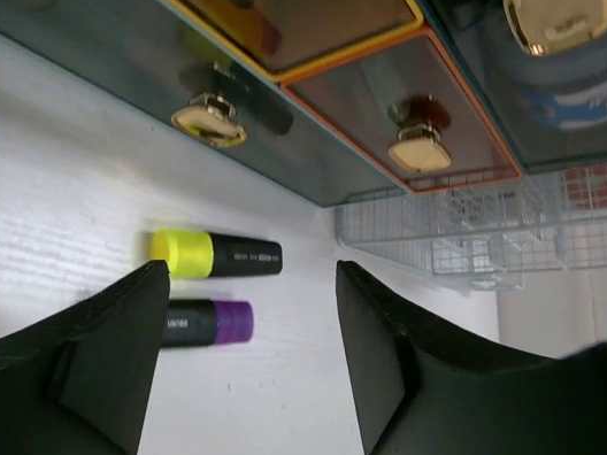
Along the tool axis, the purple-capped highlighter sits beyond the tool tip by 28 mm.
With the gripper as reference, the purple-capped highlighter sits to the left.
